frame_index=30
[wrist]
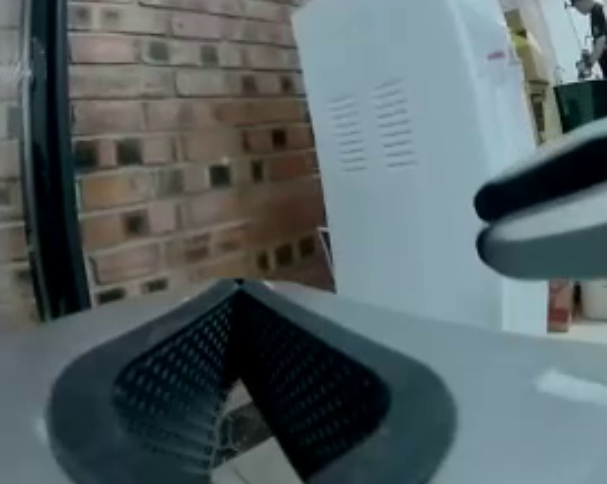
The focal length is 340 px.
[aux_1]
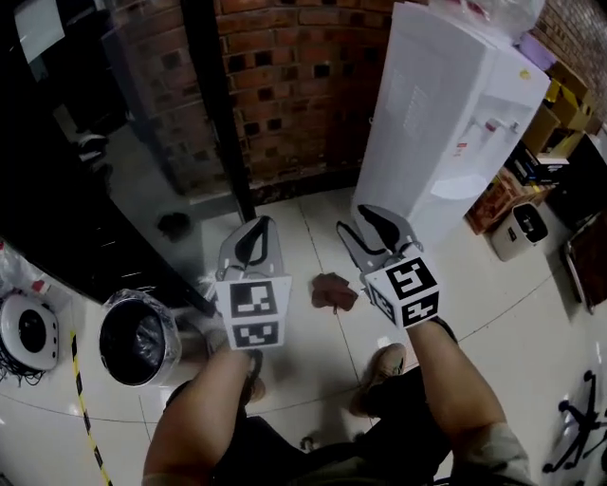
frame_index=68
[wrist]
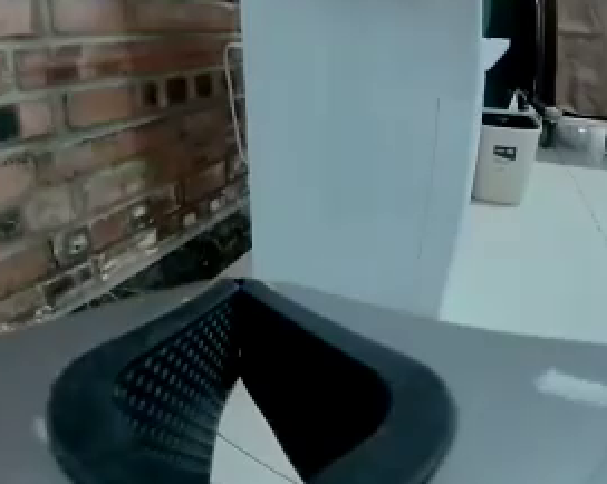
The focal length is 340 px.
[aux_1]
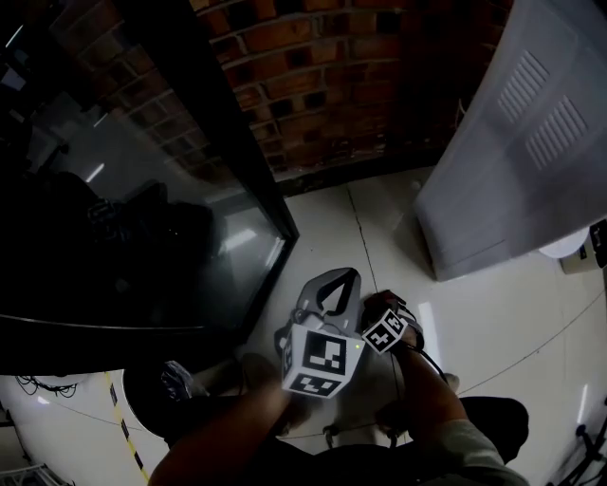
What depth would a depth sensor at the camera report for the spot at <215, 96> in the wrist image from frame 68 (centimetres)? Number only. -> 55.1
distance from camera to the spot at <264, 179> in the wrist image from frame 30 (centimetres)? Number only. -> 67.5
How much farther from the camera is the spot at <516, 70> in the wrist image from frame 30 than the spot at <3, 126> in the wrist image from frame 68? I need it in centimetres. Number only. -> 19.7
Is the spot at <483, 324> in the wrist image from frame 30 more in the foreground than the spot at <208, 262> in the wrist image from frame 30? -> yep
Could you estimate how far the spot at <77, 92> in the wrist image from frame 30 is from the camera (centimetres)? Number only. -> 40.9
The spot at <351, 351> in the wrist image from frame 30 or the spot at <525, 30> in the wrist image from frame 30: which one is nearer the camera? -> spot at <351, 351> in the wrist image from frame 30
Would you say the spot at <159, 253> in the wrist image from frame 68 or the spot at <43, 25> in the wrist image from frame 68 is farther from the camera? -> spot at <159, 253> in the wrist image from frame 68
